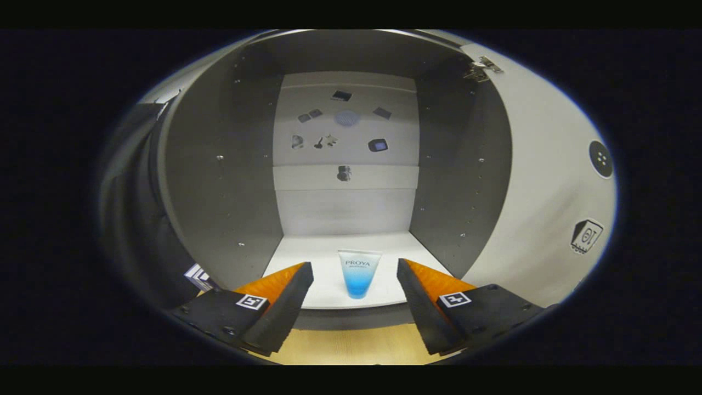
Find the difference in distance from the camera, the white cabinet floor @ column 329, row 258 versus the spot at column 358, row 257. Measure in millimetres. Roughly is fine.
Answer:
173mm
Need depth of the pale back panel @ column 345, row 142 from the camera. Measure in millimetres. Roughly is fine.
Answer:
438mm
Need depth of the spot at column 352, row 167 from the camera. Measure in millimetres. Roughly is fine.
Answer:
459mm
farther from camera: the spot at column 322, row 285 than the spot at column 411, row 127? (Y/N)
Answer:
N
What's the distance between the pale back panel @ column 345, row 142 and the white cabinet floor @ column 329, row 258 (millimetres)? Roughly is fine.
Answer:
330mm
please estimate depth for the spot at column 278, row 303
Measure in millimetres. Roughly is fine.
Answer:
80mm
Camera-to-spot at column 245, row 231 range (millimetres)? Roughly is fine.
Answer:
283mm
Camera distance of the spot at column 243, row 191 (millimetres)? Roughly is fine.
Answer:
281mm
